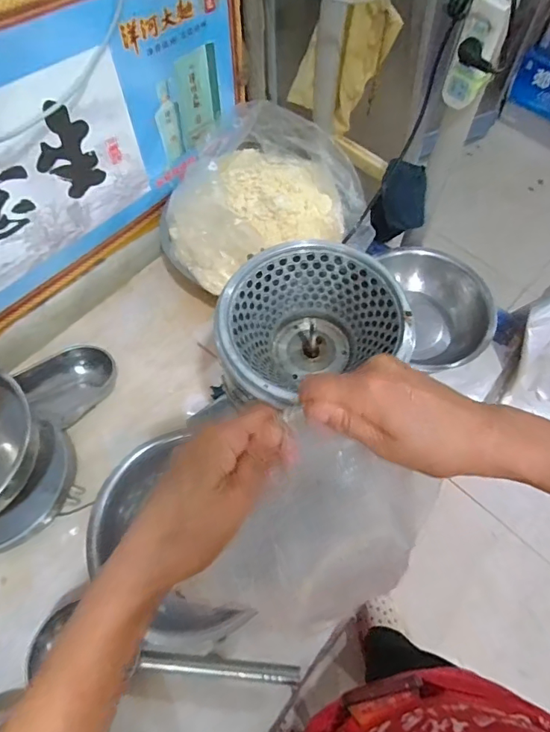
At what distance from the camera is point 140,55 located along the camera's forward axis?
0.840 metres

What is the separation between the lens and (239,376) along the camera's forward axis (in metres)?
0.543

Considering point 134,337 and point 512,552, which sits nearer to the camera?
point 134,337

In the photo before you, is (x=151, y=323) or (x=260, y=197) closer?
(x=260, y=197)

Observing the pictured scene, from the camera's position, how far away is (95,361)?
959 mm

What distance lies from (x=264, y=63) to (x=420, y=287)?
0.611 metres

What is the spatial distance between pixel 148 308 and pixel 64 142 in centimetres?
36.9

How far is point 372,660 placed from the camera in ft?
3.876

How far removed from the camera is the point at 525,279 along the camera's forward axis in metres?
1.728

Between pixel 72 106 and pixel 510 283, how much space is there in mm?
1561

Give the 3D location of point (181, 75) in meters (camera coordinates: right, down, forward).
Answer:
(-0.186, -0.582, 0.931)

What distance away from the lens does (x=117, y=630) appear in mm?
267

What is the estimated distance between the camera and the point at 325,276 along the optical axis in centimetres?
64.1

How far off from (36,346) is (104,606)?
921 millimetres

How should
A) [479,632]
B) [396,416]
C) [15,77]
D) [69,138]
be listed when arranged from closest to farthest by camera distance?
1. [396,416]
2. [15,77]
3. [69,138]
4. [479,632]

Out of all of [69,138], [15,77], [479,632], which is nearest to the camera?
[15,77]

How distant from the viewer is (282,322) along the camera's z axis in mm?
658

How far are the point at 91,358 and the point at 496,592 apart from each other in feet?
3.840

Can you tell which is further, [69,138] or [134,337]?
[134,337]

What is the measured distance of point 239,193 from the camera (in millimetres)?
973

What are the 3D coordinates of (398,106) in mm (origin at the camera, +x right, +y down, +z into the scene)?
(355, -743, 1304)

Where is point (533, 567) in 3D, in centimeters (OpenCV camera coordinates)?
(71.9, 55.6, 132.6)

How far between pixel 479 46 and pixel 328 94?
0.401m
